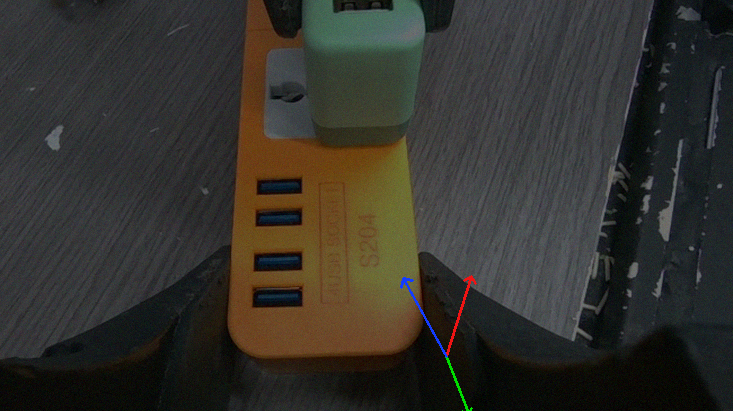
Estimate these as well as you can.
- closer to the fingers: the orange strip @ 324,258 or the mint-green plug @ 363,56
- The orange strip
